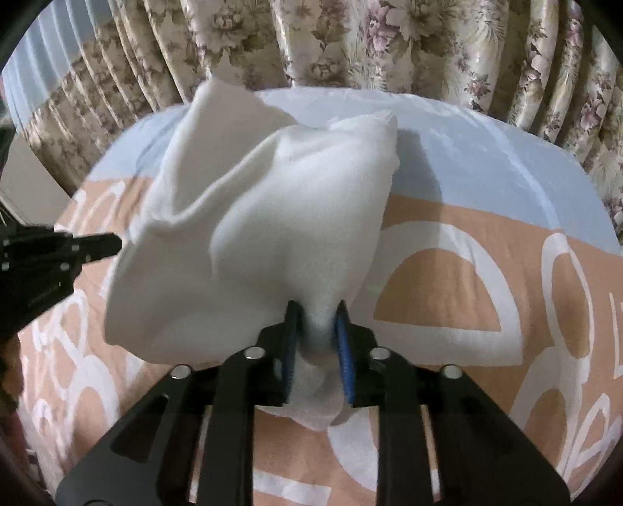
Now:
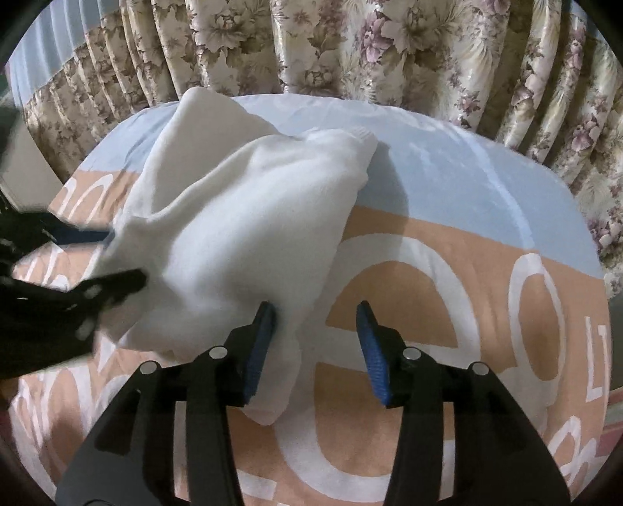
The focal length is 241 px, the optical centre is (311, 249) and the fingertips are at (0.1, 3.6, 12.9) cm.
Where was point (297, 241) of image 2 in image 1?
[335, 231]
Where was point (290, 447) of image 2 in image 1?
[345, 450]
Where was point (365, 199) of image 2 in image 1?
[397, 187]
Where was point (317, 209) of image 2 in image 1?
[356, 194]
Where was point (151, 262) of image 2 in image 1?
[176, 267]
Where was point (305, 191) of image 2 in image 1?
[340, 178]
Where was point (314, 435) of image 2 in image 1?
[369, 436]
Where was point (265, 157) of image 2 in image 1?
[291, 148]
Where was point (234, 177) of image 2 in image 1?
[261, 170]
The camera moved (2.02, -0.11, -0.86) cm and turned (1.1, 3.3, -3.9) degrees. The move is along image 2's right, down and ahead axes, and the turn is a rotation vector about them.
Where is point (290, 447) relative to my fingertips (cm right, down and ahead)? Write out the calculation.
Match in image 1: (345, 450)
Lens distortion: too large to triangulate
Depth by eye ≈ 11.4 cm
Right of the camera ≈ -1.4 cm
Down from the camera ≈ 12.6 cm
Offset = (right, down, depth) − fingertips = (-1.4, 12.6, 11.4) − (0.1, 3.6, 12.9) = (-1.5, 9.0, -1.5) cm
Between the fingers? no
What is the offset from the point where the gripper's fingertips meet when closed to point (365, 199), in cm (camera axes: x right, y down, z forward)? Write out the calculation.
Match in image 1: (397, 187)
Lens distortion: too large to triangulate
Depth by eye ≈ 22.8 cm
Right of the camera ≈ 5.2 cm
Down from the camera ≈ -4.9 cm
Offset = (right, down, depth) − fingertips = (5.2, -4.9, 22.8) − (0.1, 3.6, 12.9) = (5.1, -8.5, 9.9) cm
Between the fingers? no
